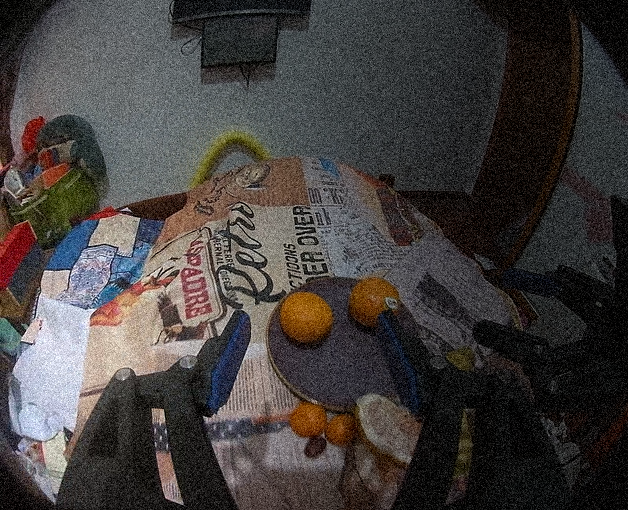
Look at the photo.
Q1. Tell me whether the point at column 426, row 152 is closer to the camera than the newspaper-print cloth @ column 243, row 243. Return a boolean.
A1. False

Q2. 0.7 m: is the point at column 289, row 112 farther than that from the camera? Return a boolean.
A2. True

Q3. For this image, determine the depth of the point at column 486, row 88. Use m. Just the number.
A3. 1.33

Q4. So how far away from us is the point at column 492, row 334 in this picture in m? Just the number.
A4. 0.11

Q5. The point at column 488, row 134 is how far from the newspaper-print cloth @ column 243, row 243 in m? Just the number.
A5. 2.33

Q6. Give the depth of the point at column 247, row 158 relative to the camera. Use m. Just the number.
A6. 1.35

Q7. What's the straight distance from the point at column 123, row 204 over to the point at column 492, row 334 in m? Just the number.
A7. 1.84

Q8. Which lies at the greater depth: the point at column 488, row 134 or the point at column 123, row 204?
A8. point at column 488, row 134

